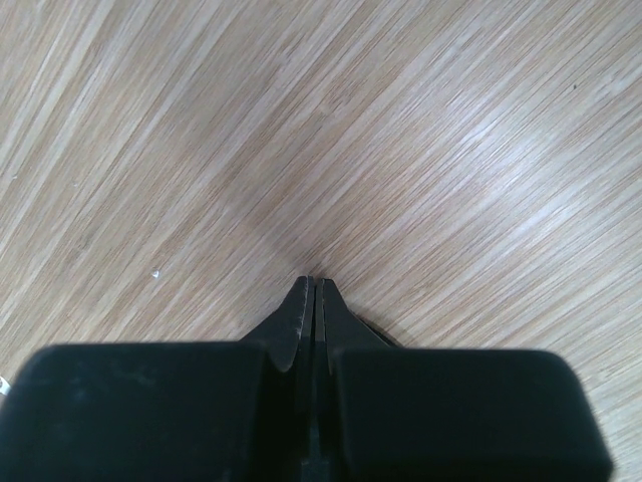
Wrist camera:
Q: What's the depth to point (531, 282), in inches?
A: ~5.5 inches
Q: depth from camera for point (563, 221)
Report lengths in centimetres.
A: ~13.2 centimetres
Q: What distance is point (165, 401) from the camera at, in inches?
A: ~1.2 inches
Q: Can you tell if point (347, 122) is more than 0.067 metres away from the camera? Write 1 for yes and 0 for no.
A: 1
